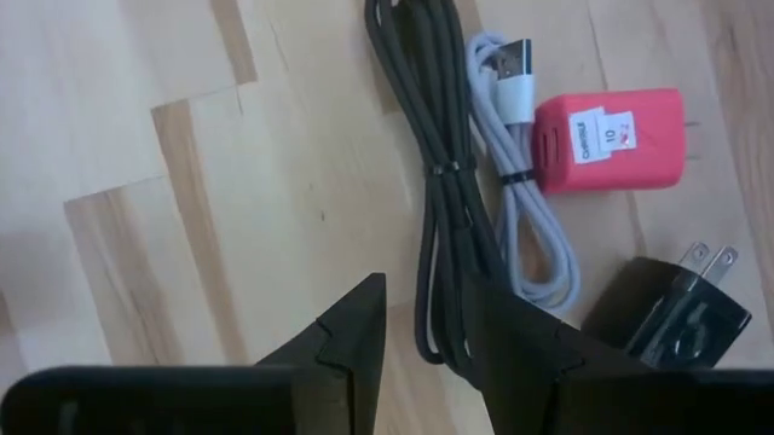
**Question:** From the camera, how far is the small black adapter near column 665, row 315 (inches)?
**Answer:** ~5.1 inches

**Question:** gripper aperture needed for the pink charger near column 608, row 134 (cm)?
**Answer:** ~3.1 centimetres

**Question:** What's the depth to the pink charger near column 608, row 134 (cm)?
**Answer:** ~12.4 centimetres

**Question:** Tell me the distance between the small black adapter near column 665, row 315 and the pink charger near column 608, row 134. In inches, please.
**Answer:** ~2.5 inches

